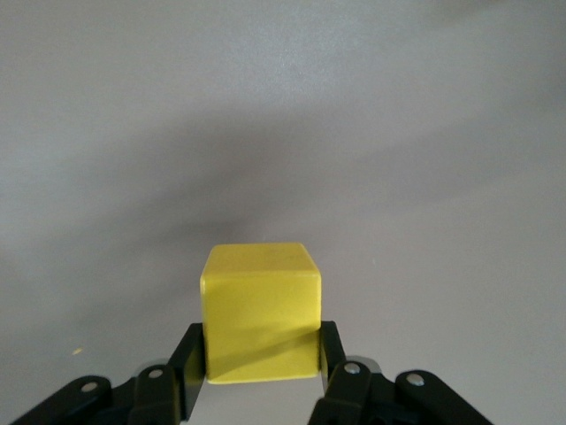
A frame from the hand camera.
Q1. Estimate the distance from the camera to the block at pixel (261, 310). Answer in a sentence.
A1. The block at pixel (261, 310) has a depth from the camera of 139 millimetres.

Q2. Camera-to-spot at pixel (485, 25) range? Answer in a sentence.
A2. From where the picture was taken, the spot at pixel (485, 25) is about 282 millimetres away.

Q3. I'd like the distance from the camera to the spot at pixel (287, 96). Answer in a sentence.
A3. The distance between the camera and the spot at pixel (287, 96) comes out to 290 millimetres.

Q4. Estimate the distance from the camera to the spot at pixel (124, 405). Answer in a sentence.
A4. In this image, the depth of the spot at pixel (124, 405) is roughly 104 millimetres.

